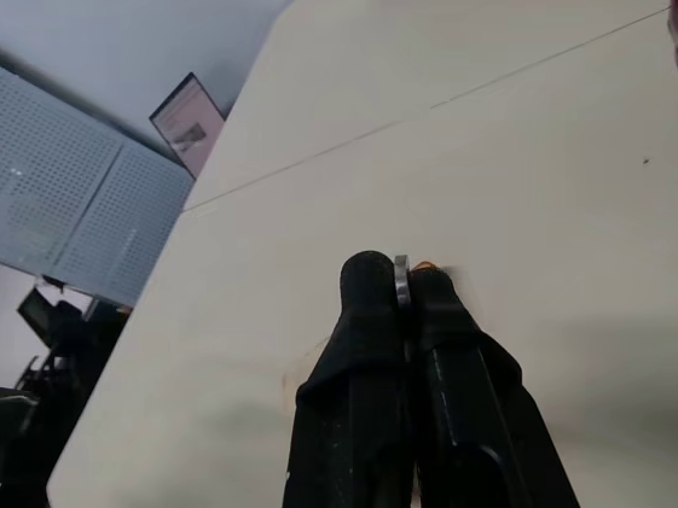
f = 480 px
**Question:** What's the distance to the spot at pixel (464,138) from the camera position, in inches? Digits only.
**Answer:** 10.1

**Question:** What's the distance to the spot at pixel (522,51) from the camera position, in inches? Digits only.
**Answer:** 9.9

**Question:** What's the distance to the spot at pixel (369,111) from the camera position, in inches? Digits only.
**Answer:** 14.4

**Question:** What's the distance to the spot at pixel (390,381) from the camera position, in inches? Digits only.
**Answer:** 2.5

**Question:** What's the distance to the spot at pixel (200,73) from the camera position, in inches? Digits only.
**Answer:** 41.8

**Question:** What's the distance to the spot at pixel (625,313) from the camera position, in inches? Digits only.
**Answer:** 5.8

